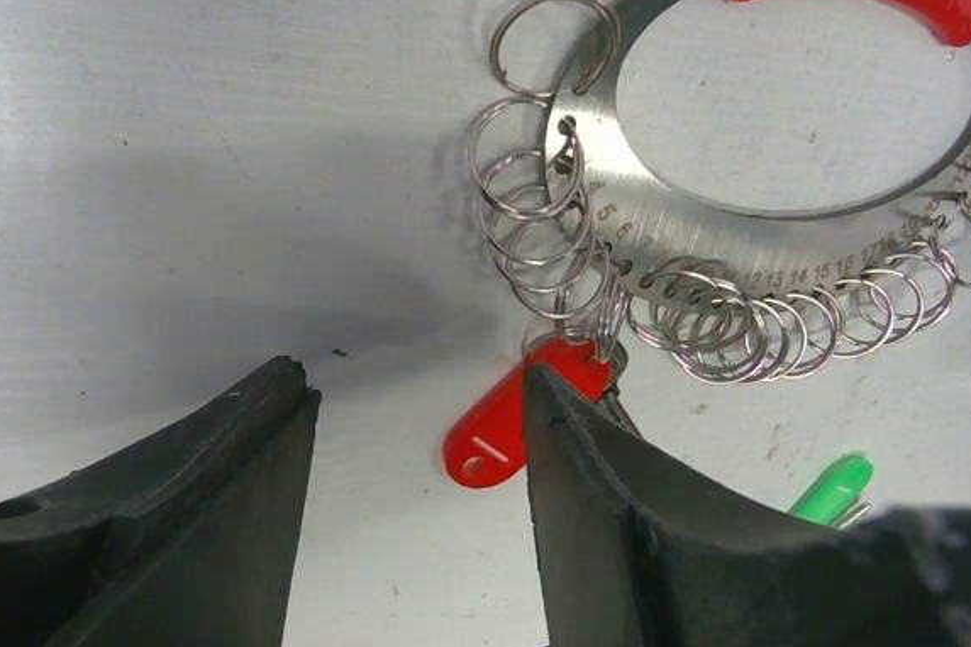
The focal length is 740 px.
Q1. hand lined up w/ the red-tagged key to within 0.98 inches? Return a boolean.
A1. False

